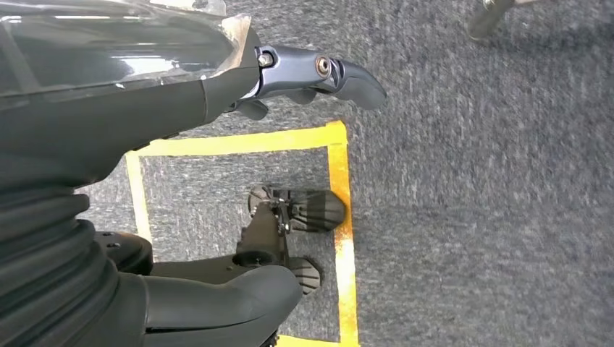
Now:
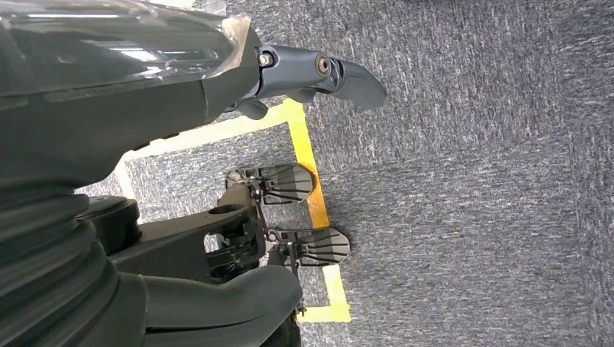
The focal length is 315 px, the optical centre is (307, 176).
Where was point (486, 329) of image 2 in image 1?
out of view
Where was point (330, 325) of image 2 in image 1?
out of view
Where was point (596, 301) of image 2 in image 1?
out of view
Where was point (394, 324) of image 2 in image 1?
out of view
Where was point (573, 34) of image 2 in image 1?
out of view
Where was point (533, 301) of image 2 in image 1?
out of view
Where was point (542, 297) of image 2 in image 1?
out of view
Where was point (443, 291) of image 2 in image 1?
out of view
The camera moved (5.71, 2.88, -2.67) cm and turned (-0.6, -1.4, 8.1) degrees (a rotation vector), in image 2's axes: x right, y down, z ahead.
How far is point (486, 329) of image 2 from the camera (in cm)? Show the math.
Same point in image 1: out of view, so can't triangulate
Depth by eye: about 42.4 cm
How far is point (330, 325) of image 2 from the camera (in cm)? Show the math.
Same point in image 1: out of view, so can't triangulate
Depth by eye: about 50.2 cm
